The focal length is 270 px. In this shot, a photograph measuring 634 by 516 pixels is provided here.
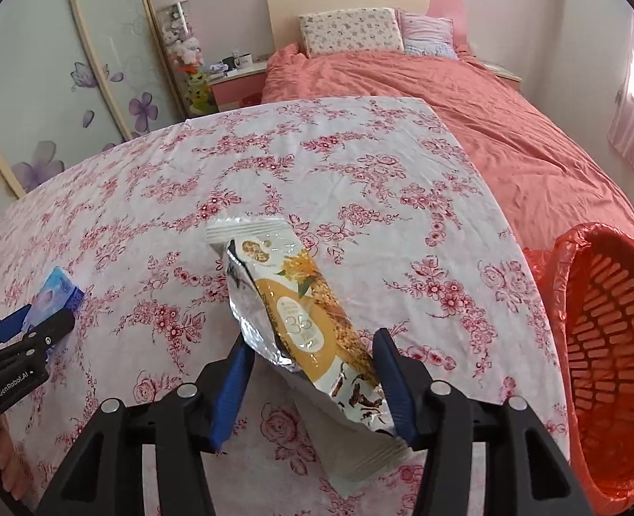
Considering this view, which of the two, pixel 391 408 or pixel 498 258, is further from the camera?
pixel 498 258

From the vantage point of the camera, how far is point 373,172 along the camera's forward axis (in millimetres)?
209

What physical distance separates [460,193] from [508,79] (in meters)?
2.326

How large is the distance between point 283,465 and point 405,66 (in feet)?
5.819

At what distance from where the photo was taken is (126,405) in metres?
0.113

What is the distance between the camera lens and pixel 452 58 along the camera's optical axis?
1387 millimetres

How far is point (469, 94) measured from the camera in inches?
39.10

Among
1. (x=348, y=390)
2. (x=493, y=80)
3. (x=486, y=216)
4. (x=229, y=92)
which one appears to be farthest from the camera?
(x=229, y=92)

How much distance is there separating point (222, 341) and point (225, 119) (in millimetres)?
293

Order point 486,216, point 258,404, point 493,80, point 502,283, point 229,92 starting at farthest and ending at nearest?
point 229,92 → point 493,80 → point 486,216 → point 502,283 → point 258,404

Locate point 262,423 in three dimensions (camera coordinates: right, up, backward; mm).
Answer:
(-26, -77, -110)

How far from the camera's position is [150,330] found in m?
0.142

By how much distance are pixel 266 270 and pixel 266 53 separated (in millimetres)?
2212

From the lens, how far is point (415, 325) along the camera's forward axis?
13.2cm

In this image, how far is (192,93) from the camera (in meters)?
1.675

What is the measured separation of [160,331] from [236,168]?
15.5cm

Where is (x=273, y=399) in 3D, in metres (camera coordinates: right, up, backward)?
(-0.020, -0.066, -0.116)

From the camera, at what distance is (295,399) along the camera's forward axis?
114 mm

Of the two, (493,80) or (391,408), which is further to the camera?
(493,80)

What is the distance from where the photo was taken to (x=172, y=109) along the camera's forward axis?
1769 millimetres

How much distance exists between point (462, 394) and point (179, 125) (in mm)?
423

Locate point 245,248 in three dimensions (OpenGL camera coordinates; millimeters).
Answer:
(-33, 4, -124)
